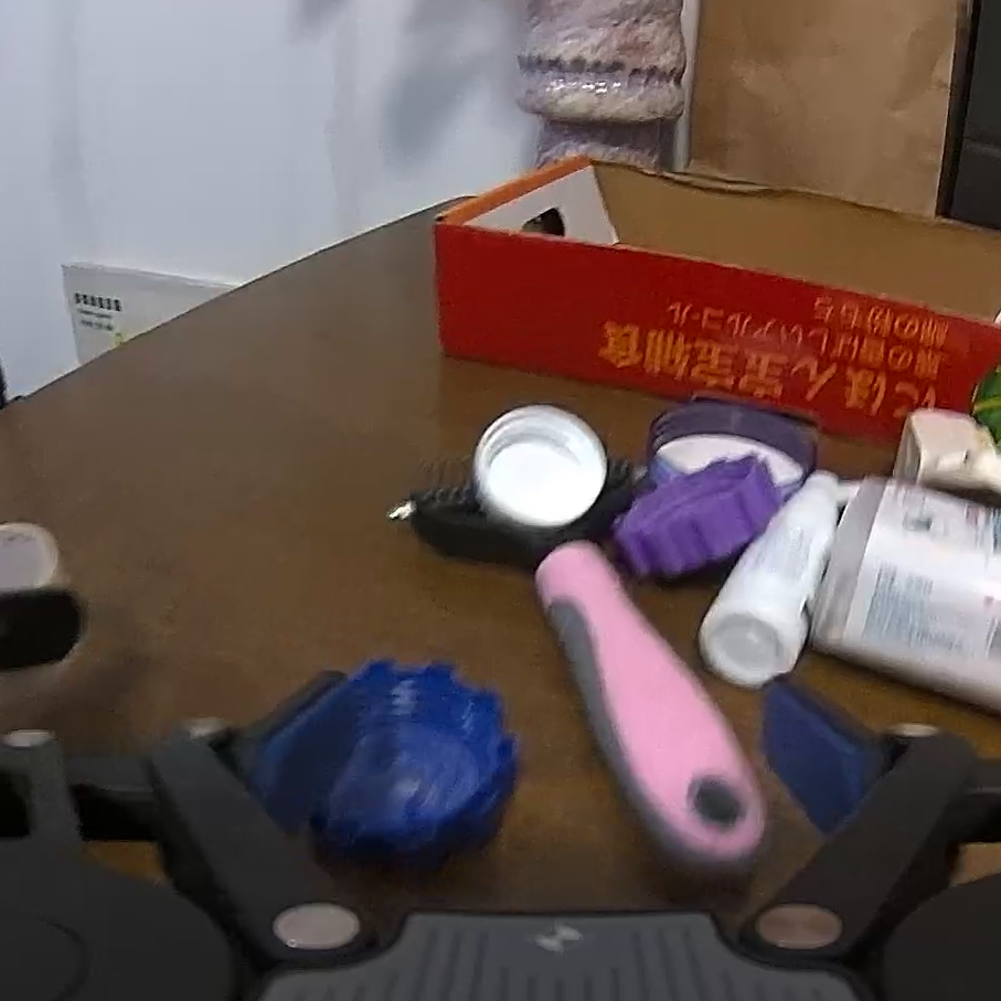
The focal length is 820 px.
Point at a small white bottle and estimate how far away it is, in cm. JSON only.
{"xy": [770, 585], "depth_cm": 22.2}
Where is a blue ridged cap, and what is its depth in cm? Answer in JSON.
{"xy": [412, 762], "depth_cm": 17.4}
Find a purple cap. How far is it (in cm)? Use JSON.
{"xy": [699, 519], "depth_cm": 23.7}
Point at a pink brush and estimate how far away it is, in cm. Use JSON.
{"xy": [649, 717], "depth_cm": 18.9}
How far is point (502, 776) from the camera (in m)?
0.17
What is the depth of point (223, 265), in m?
0.96
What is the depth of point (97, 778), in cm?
7.5
